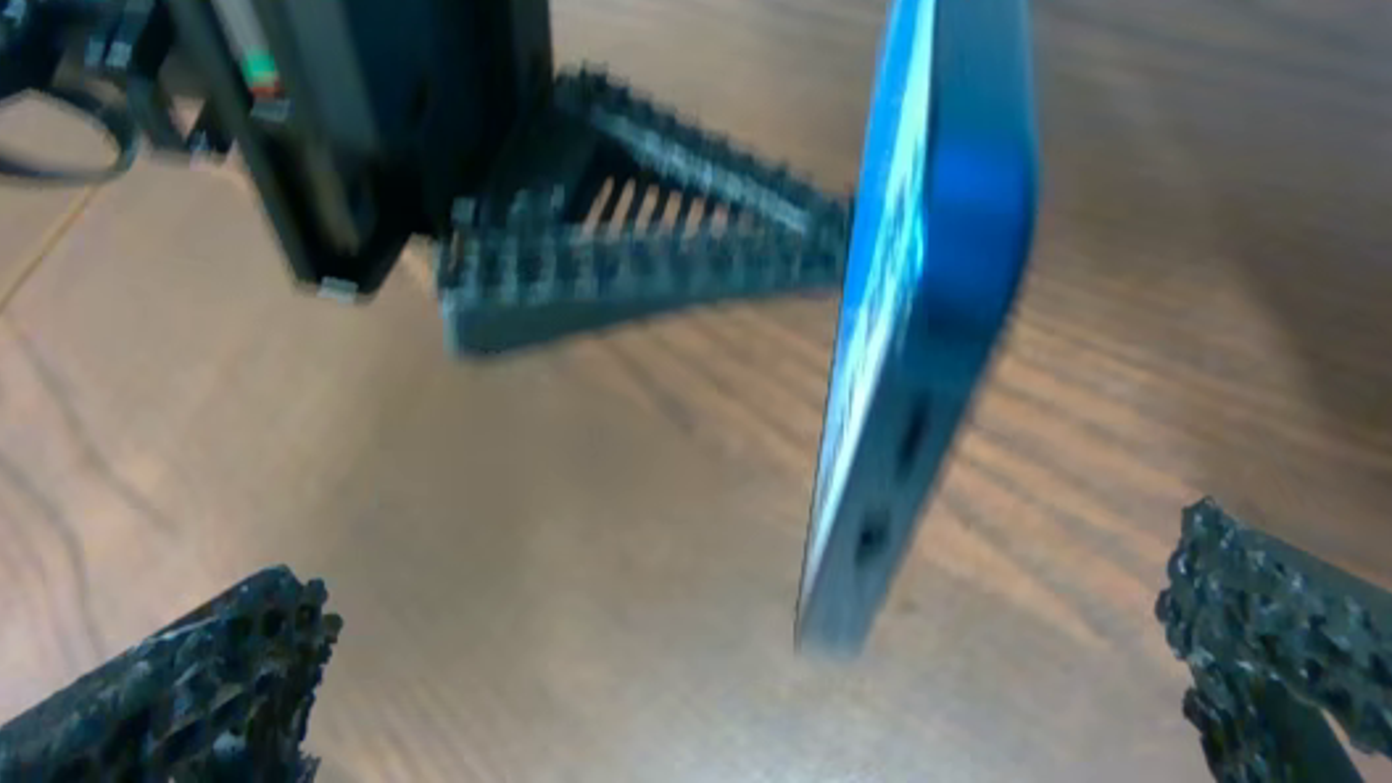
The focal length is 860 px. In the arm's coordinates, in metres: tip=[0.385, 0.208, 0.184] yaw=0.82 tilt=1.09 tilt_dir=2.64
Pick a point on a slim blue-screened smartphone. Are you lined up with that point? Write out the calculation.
Slim blue-screened smartphone: pixel (942, 220)
Going straight down, the gripper lands: below the image
Gap right in the image: about 0.038 m
Gap up in the image: about 0.011 m
Image right, in the arm's axes = (cos(yaw), sin(yaw)) = (cos(0.82), sin(0.82)) = (0.682, 0.731)
Image up, in the arm's axes = (-sin(yaw), cos(yaw)) = (-0.731, 0.682)
Move = gap right * image right + gap up * image up = 0.038 * (0.682, 0.731) + 0.011 * (-0.731, 0.682) = (0.018, 0.035) m
Goal = tip + move = (0.385, 0.208) + (0.018, 0.035) = (0.403, 0.243) m
Length of the move = sqrt(0.018^2 + 0.035^2) = 0.039 m
Lined up (within 0.02 m)? 0.039 >= 0.02, so no
